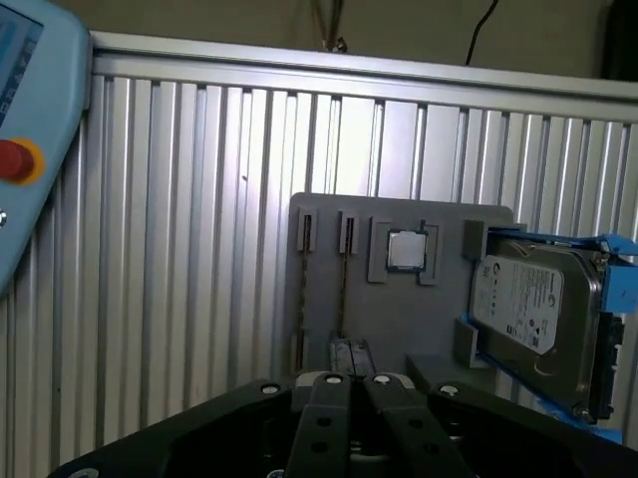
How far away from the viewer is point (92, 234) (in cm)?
35.0

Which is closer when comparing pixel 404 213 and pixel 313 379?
pixel 313 379

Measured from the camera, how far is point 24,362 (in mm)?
357

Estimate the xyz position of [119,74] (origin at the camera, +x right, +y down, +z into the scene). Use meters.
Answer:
(-0.174, -0.147, 0.339)

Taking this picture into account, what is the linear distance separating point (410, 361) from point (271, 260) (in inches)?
6.19

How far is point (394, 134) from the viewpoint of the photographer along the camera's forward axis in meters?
0.36

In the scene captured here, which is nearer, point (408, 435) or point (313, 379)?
point (408, 435)

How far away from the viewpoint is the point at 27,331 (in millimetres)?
355

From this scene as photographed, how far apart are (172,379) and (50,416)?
0.391 ft

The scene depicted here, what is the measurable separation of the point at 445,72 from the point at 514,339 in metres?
0.24

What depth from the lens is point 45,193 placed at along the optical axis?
0.32 m

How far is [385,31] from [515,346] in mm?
1024

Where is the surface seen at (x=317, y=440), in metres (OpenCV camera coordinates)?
(0.000, 0.041, 0.081)

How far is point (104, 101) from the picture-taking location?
0.34 m

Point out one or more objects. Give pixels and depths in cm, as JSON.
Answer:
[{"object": "small square CPU chip", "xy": [405, 250], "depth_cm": 34.8}, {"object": "hard drive", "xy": [534, 308], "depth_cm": 27.0}, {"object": "ram", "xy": [345, 290], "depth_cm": 35.6}, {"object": "red button", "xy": [19, 159], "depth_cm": 29.3}, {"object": "grey holder tray", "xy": [399, 318], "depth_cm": 36.5}]

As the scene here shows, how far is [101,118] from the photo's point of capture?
341mm

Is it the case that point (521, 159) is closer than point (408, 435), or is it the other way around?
point (408, 435)

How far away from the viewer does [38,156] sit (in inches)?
12.20
